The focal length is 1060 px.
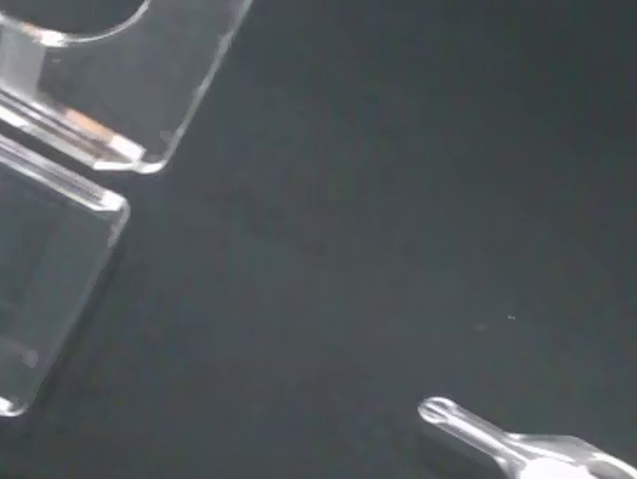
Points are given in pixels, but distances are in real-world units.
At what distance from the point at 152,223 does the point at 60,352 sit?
0.213ft

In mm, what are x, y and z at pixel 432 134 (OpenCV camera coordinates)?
(52, -48, 488)

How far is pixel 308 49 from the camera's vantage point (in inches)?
18.88

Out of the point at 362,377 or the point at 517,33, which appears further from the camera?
the point at 517,33

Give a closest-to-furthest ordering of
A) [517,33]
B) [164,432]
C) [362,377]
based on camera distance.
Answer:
[164,432], [362,377], [517,33]

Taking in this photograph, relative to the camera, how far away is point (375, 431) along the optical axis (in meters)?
0.419

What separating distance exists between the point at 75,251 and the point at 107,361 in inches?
1.73

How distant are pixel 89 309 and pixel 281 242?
8.5 cm

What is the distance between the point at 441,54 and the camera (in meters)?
0.508

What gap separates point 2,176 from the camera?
399 millimetres

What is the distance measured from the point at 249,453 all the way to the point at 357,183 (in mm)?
131

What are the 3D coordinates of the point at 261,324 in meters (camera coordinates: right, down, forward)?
(-0.022, 0.034, 0.418)

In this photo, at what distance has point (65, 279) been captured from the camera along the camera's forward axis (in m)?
0.393

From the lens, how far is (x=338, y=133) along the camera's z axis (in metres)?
0.468

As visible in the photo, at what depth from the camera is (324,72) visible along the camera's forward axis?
0.478 m

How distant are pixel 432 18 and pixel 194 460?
0.815ft

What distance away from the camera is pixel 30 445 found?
1.202ft

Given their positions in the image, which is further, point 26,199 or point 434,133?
point 434,133

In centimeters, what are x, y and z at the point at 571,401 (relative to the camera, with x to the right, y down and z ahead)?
(10.9, 7.0, 46.0)

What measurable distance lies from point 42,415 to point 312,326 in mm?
112

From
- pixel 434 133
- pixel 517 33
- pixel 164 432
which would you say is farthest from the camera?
pixel 517 33

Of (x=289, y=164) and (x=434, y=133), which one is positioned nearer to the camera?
(x=289, y=164)

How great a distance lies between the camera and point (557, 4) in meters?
0.551
